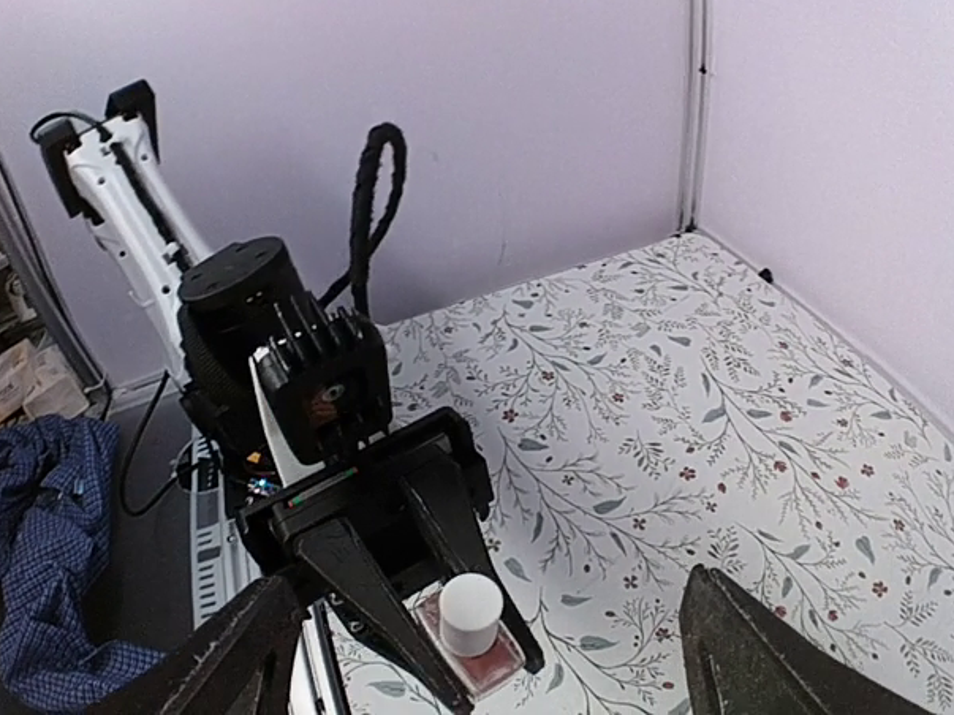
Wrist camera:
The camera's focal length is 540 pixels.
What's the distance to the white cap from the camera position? about 122 mm
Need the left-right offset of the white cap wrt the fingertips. left: 3 mm
